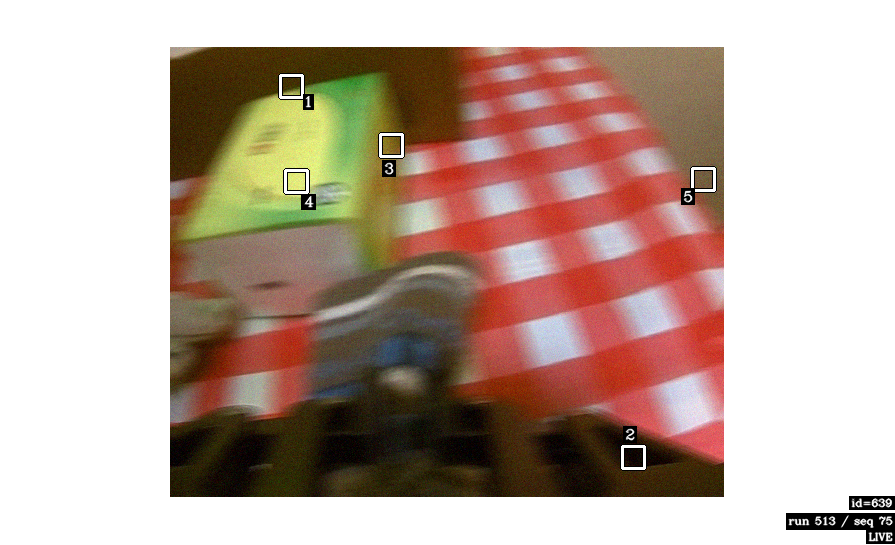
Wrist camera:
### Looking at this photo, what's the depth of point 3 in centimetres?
About 28.0 centimetres

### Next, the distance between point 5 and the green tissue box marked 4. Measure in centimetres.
About 104.9 centimetres

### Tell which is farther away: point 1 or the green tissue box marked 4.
Point 1

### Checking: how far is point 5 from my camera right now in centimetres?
About 96.2 centimetres

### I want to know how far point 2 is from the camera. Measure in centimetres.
About 7.6 centimetres

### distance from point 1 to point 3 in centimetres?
About 9.5 centimetres

